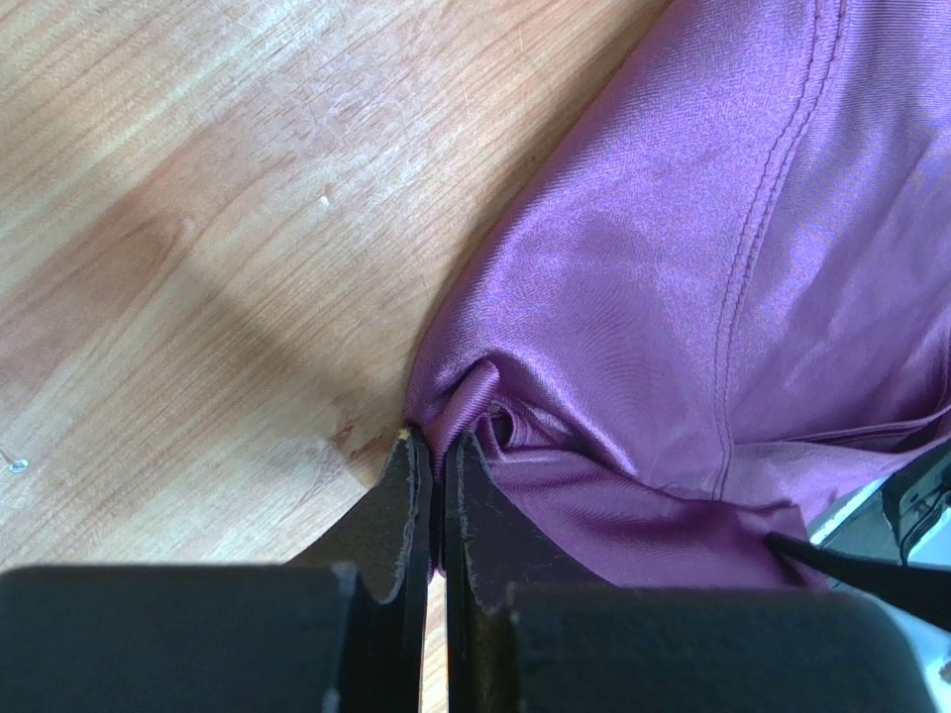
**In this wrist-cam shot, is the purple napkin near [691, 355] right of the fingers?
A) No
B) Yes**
B

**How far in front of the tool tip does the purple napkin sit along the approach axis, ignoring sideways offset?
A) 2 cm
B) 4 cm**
B

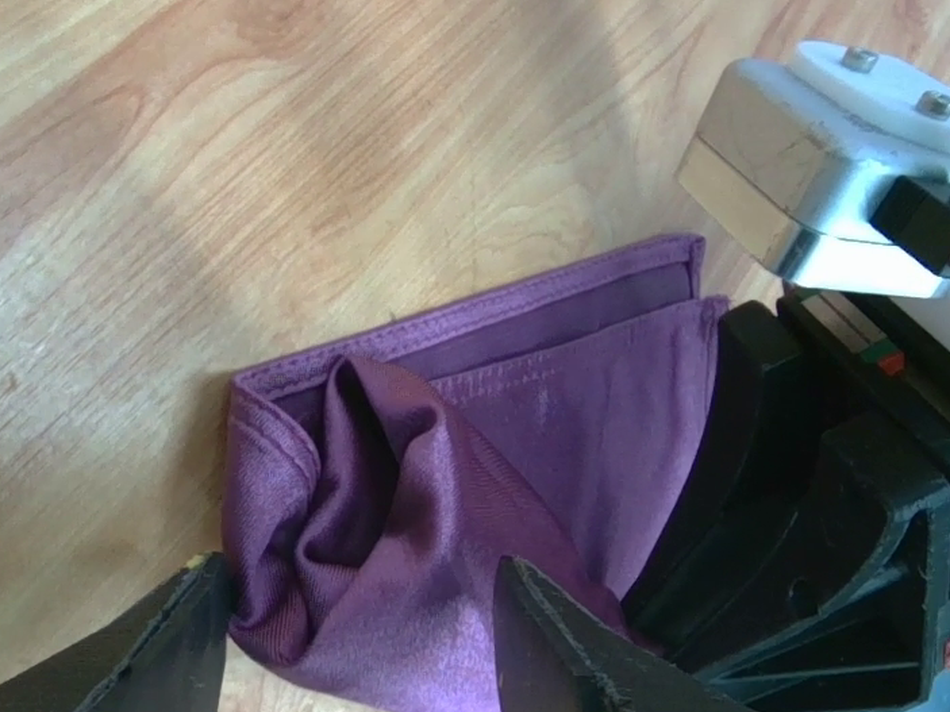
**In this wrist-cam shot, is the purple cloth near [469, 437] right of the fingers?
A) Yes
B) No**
A

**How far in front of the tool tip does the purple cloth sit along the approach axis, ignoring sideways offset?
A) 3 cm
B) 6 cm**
B

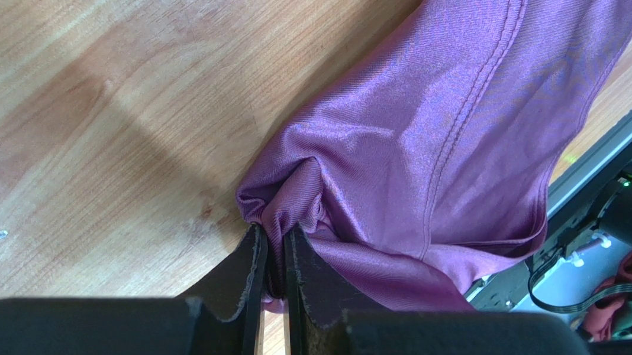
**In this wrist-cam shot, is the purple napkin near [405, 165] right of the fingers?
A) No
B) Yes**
B

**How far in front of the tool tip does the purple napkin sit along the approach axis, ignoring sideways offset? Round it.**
3 cm.

